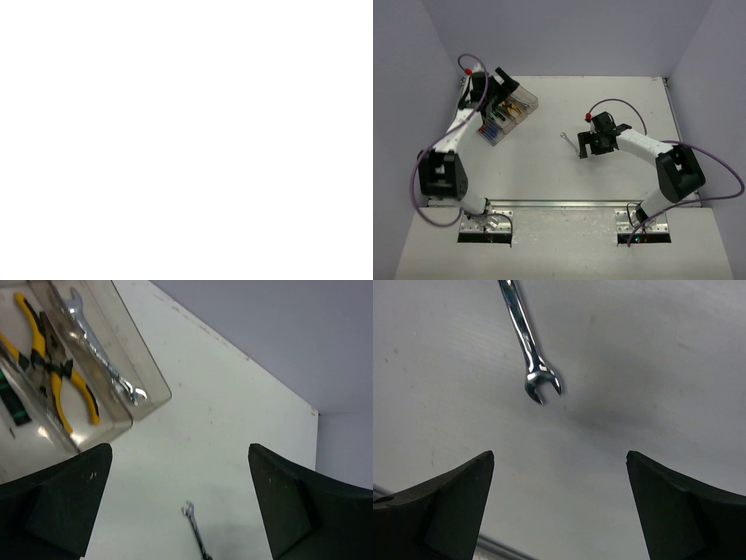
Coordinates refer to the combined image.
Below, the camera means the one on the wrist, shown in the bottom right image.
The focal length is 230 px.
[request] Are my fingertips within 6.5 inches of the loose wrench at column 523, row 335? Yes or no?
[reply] Yes.
